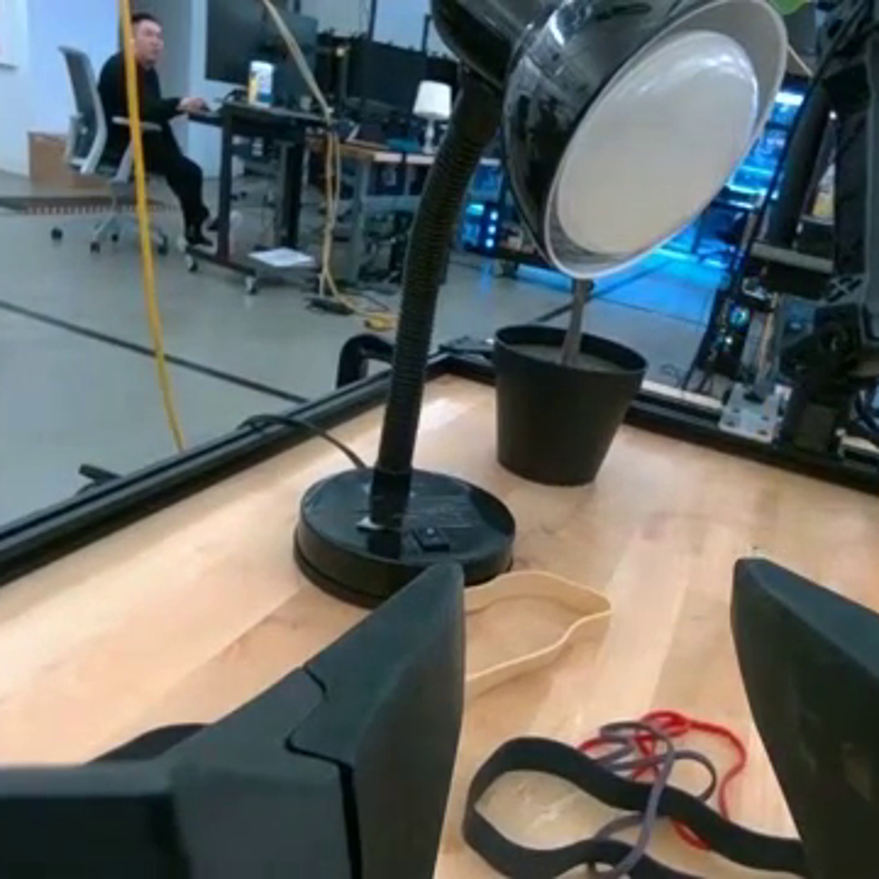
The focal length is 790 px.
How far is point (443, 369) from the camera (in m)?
0.80
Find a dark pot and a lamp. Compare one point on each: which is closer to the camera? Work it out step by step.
Dark pot: at (560, 401), depth: about 56.5 cm
Lamp: at (626, 86), depth: about 28.2 cm
Compare the depths: 28.2 < 56.5
Closer to the camera: lamp
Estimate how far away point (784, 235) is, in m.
1.15
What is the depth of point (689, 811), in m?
0.31
